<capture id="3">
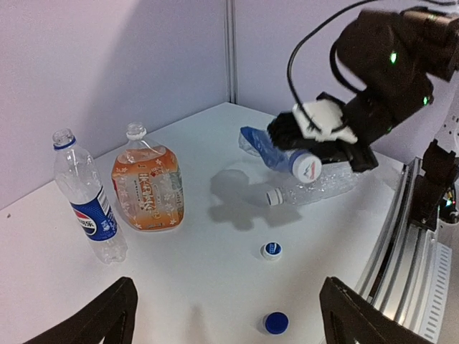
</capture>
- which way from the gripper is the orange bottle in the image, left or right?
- Left.
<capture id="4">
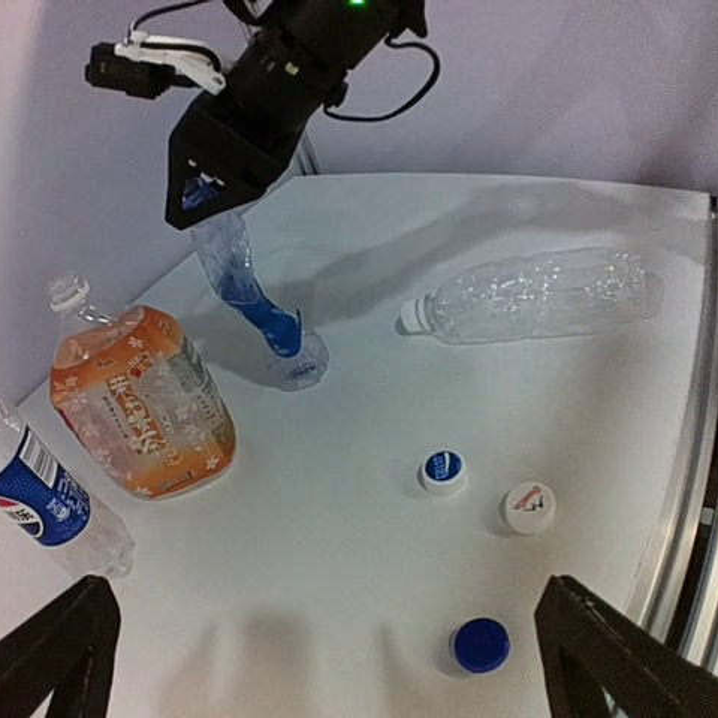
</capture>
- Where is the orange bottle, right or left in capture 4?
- Left.
